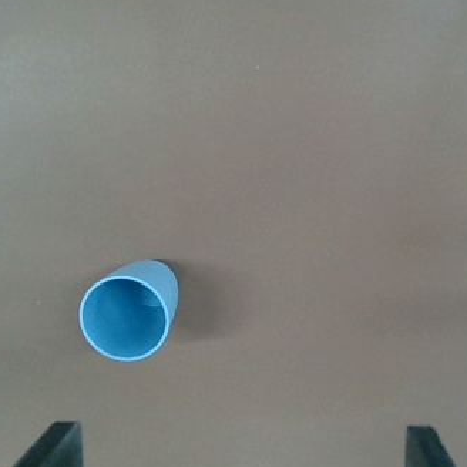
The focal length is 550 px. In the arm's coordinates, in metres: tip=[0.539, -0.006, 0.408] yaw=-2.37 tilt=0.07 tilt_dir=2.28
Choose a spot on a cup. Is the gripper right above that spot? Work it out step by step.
Cup: at (128, 308)
Going straight down, the gripper lands at: (272, 225)
Error right in the image ≈ -0.145 m
Error up in the image ≈ -0.078 m
Image right, in the arm's axes = (cos(yaw), sin(yaw)) = (cos(-2.37), sin(-2.37)) = (-0.717, -0.697)
Image up, in the arm's axes = (-sin(yaw), cos(yaw)) = (0.697, -0.717)
Move = error right · image right + error up · image up = -0.145 · (-0.717, -0.697) + (-0.078) · (0.697, -0.717) = (0.050, 0.157) m
Target = tip + move = (0.539, -0.006) + (0.050, 0.157) = (0.589, 0.151) m
Length of the move = √(0.050² + 0.157²) = 0.165 m
Lined up (within 0.02 m)? 0.165 ≥ 0.02, so no
